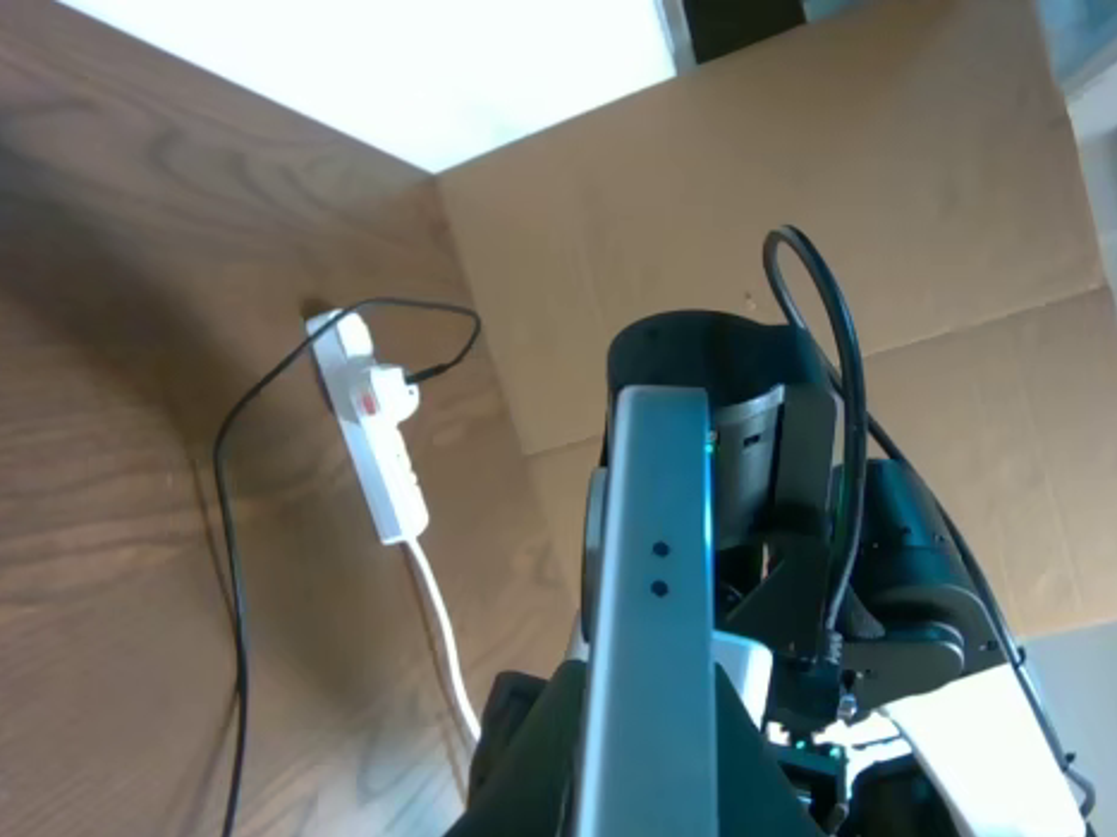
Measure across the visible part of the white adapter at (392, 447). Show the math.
Real size ≈ 20.2 cm
Edge pixels: (344, 316), (423, 529)
Size in pixels = √((423 - 344)² + (529 - 316)²) = 227 px
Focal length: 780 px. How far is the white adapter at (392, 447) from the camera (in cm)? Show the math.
Depth = focal length · real size / size in pixels = 780 · 20.2 / 227 = 69.4 cm
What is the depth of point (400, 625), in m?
0.678
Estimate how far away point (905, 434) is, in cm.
98.1
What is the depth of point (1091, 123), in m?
3.240
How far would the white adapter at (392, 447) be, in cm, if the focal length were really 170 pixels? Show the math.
Depth = focal length · real size / size in pixels = 170 · 20.2 / 227 = 15.1 cm
